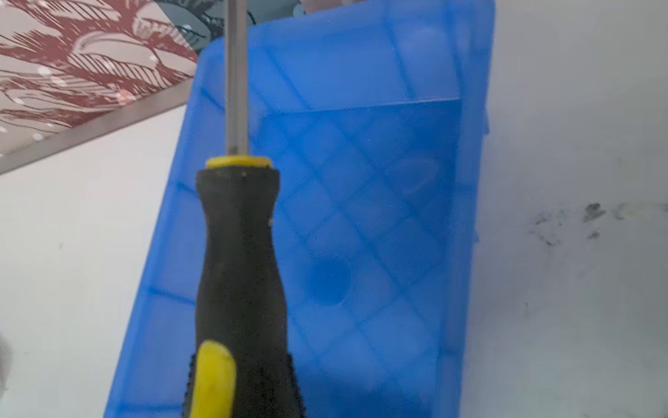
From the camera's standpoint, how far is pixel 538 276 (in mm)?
194

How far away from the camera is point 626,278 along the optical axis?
0.605ft

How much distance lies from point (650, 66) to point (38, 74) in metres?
0.388

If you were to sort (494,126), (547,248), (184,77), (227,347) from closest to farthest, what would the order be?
1. (227,347)
2. (547,248)
3. (494,126)
4. (184,77)

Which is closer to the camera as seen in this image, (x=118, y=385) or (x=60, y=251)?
(x=118, y=385)

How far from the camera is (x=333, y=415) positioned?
0.639ft

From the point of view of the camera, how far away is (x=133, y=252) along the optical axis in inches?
10.74

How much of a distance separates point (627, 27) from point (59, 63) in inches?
13.93

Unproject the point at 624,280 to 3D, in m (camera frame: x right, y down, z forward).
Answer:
(0.101, 0.024, 0.184)

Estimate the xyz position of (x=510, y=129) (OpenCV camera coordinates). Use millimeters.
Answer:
(74, -33, 216)

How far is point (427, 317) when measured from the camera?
0.644ft

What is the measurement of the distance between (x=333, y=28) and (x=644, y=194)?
5.21 inches

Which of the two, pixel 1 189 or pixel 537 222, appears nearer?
pixel 537 222

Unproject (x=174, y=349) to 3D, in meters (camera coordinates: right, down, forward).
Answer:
(-0.075, 0.061, 0.194)

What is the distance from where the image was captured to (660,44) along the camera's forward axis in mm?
208

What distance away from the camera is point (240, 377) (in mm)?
79

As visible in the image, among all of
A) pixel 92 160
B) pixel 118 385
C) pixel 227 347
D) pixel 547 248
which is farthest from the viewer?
pixel 92 160

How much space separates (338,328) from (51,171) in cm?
28.4

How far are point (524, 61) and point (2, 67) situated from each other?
36.5 cm

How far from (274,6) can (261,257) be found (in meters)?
0.250

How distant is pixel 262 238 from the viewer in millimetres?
87

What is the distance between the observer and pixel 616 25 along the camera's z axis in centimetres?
21.6

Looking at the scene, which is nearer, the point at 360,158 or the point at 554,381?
the point at 554,381
